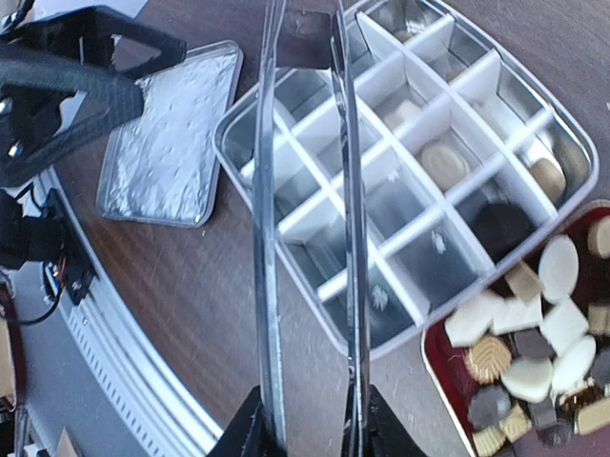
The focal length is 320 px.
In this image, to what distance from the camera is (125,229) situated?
0.320m

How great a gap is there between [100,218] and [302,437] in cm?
33.3

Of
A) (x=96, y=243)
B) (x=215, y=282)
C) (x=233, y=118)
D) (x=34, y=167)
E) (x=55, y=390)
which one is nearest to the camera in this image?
(x=34, y=167)

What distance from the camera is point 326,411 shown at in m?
0.218

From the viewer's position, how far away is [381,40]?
18.7 centimetres

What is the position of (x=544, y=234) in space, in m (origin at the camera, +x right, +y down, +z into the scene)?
(0.119, 0.004, 0.134)

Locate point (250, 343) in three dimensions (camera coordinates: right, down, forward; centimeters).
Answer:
(-4.8, 9.4, 24.7)

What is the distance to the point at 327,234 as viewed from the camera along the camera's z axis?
0.757ft

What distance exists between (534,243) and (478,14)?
7.75 inches

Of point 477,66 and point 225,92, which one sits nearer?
point 477,66

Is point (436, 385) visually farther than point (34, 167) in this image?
Yes

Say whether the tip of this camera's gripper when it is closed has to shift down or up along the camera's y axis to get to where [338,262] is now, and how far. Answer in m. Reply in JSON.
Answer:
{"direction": "up", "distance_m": 0.029}

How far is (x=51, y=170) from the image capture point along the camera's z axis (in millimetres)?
420

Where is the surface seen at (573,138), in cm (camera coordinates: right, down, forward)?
(14.7, -4.9, 13.4)

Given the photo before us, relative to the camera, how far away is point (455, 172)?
18.8 cm

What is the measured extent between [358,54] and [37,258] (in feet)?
1.465

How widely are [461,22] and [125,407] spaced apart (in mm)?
485

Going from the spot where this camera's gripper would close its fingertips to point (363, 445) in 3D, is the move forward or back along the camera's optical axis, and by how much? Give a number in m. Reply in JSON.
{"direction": "back", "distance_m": 0.028}

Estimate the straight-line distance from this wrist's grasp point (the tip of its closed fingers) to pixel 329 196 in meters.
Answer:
0.114

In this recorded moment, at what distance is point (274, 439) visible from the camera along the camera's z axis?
65 mm

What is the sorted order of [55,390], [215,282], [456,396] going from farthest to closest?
[55,390]
[215,282]
[456,396]

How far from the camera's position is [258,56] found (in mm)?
276

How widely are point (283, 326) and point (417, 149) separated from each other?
160 mm

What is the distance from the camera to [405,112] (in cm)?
19.1

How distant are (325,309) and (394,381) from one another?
0.264ft

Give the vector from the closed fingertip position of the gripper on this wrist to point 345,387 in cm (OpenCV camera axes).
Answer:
(2.5, 6.5, 12.7)

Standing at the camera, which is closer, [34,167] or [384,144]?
[34,167]
